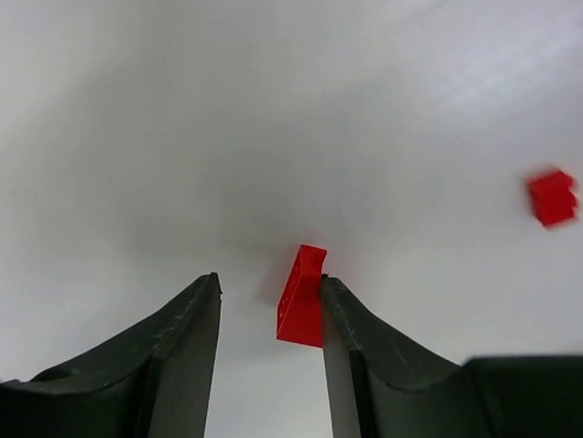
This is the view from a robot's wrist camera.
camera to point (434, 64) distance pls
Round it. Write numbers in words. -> Five inches
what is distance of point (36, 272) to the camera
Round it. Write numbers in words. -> Seven inches
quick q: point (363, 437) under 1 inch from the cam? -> No
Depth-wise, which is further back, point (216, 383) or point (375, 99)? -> Point (216, 383)
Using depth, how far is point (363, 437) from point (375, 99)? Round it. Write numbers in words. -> Four inches
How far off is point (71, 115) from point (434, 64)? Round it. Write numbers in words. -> Four inches
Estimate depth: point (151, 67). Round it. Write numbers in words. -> Five inches
